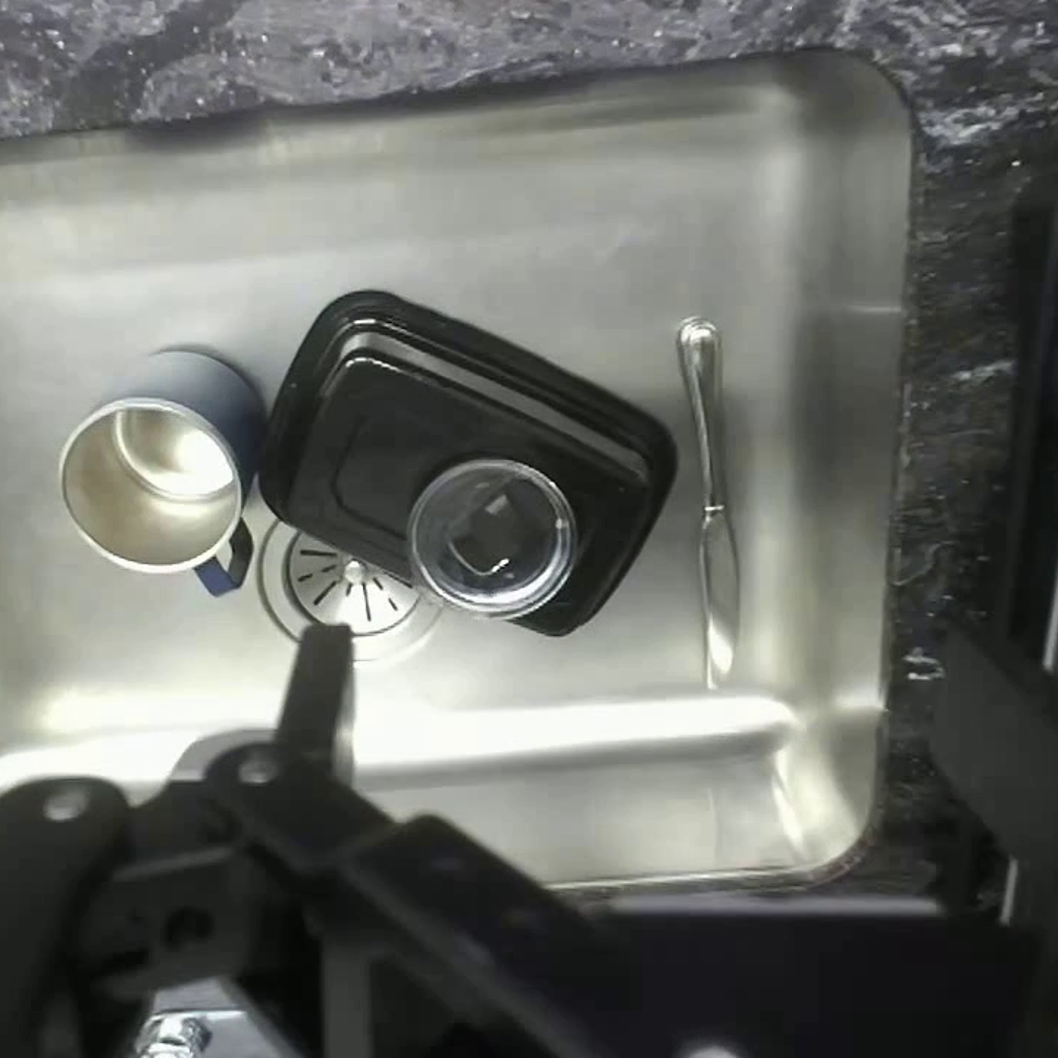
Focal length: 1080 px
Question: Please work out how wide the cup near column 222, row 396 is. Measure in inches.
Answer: 3.8 in

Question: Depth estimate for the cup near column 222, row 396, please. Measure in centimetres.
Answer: 54.5 cm

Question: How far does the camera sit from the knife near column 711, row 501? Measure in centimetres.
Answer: 61.9 cm

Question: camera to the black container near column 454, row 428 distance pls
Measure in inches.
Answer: 21.8 in

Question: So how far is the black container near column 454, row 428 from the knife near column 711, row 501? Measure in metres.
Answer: 0.165 m

